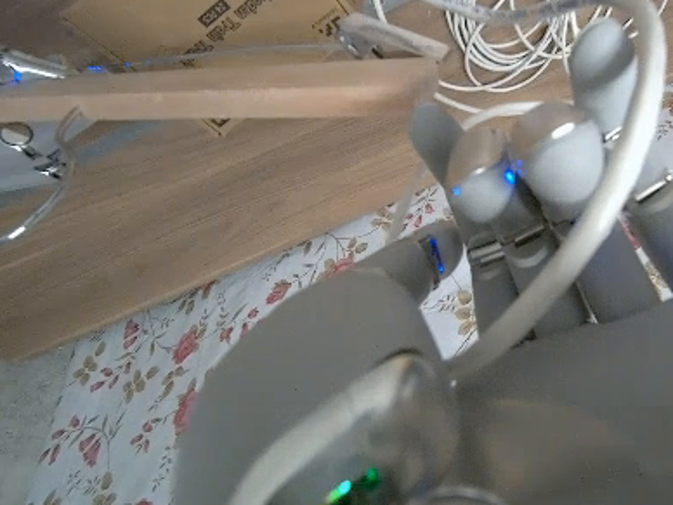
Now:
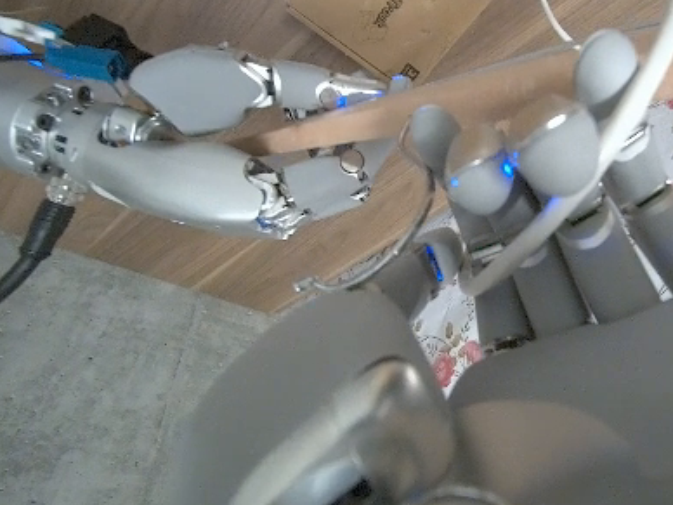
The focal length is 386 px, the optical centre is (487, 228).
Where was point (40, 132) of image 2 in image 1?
out of view
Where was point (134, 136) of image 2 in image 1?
out of view
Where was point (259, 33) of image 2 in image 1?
[28, 36]
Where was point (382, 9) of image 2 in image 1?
[188, 49]
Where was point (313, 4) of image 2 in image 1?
[99, 25]
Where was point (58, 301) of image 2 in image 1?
out of view
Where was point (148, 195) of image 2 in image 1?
out of view
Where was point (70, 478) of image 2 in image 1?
out of view
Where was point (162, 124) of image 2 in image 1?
out of view
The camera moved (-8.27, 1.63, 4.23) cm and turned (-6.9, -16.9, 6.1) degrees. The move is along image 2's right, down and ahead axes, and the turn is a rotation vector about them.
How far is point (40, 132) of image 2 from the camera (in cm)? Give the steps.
In image 1: out of view, so can't triangulate
Depth: about 19.5 cm
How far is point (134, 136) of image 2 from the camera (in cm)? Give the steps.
In image 1: out of view, so can't triangulate
Depth: about 19.5 cm
